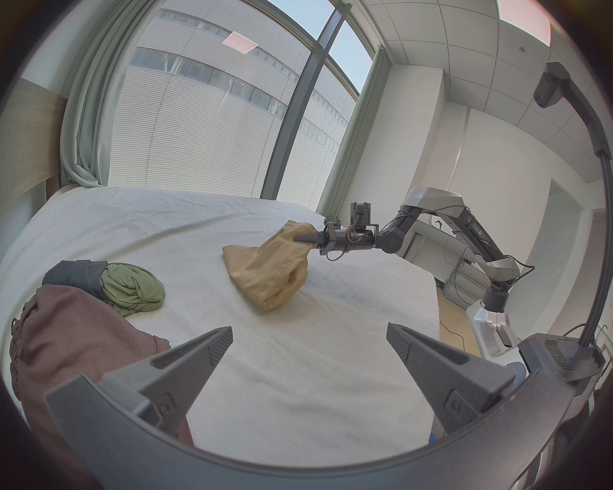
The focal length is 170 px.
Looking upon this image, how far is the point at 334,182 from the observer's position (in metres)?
1.909

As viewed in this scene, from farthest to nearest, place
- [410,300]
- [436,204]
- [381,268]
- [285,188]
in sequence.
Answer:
[285,188]
[381,268]
[410,300]
[436,204]

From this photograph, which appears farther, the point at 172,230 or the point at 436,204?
the point at 172,230

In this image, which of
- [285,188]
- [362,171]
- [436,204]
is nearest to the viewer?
[436,204]

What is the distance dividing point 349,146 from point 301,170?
0.701 metres

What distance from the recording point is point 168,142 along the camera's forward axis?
0.775 meters

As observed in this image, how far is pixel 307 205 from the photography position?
199.6 centimetres

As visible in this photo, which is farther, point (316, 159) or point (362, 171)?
point (362, 171)

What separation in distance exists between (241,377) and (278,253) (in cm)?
25.8

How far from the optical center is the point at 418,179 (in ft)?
6.301

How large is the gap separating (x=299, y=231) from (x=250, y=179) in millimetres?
1234

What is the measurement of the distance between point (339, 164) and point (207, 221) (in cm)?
170.0

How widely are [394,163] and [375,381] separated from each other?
225.0 cm

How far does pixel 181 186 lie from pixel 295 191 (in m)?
1.120

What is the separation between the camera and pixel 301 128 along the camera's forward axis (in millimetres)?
1412

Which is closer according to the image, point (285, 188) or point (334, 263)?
point (334, 263)

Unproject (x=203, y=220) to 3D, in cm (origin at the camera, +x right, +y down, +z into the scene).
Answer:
(-40.3, -9.9, 58.5)

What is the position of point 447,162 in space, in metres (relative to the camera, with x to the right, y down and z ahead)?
(2.175, -1.273, 1.883)

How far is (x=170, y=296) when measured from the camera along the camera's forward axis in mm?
251

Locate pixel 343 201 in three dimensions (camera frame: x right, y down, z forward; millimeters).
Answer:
(519, -604, 2225)

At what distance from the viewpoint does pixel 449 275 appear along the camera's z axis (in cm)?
209.5

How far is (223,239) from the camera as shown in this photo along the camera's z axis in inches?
20.19

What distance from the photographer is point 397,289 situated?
2.001 feet
